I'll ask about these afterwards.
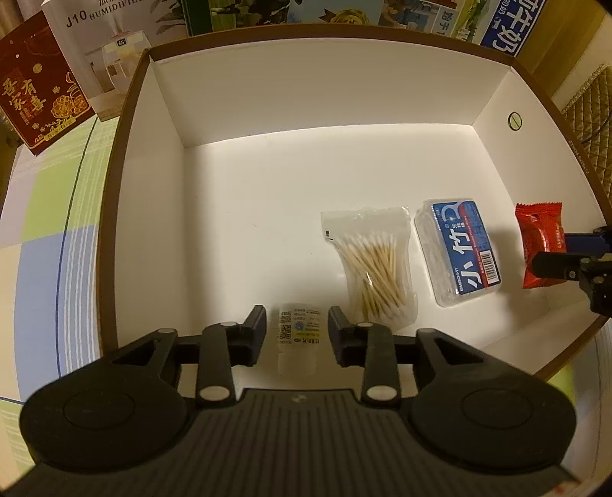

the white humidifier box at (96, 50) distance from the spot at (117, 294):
256 mm
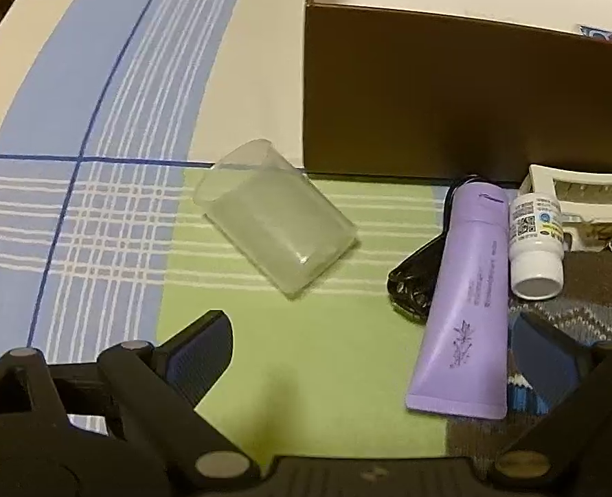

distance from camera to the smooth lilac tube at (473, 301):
220 mm
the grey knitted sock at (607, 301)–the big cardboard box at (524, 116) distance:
100 mm
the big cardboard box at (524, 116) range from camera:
231 mm
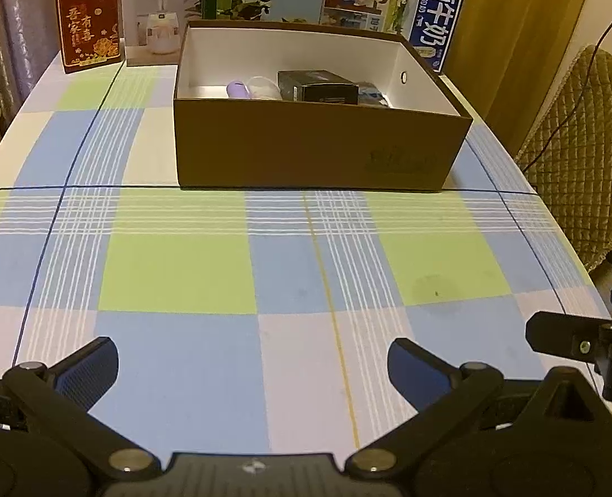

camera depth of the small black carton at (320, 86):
505 mm
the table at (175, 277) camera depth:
384 mm
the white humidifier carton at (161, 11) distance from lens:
568 mm
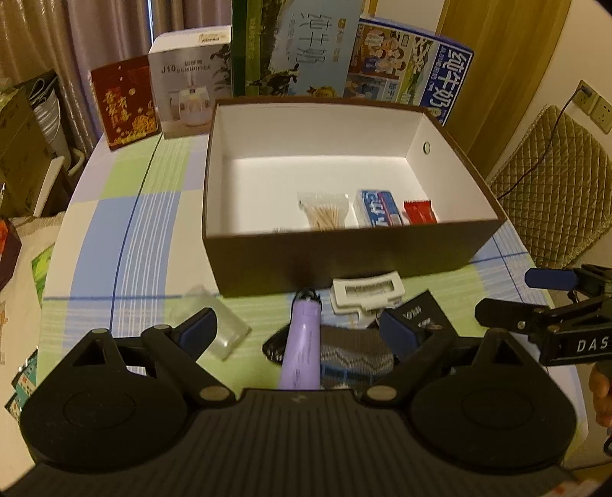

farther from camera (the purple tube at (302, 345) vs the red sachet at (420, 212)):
the red sachet
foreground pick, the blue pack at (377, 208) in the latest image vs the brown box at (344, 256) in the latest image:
the brown box
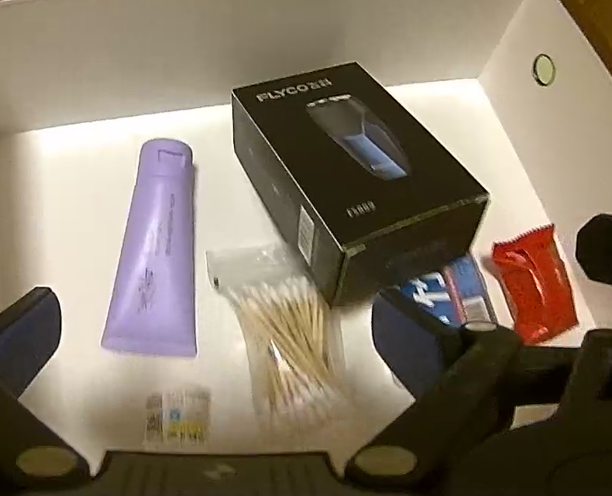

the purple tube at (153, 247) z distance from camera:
276 mm
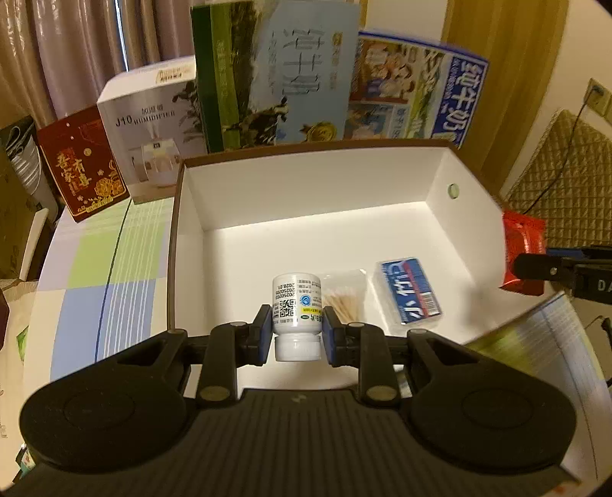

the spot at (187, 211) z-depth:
280 mm
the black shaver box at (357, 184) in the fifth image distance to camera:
255 mm
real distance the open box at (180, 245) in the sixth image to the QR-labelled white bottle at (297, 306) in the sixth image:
139 mm
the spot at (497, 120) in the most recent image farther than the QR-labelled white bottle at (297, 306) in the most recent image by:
469 mm
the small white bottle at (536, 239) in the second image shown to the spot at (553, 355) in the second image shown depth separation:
112 mm
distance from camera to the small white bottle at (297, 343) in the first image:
174 mm
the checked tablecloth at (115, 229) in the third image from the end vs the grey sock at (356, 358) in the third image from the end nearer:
the grey sock
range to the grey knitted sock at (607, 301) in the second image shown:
207 mm
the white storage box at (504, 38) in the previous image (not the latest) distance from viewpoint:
364 mm
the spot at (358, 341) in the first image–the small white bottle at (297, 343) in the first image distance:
82 mm
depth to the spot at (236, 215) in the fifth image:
316 mm
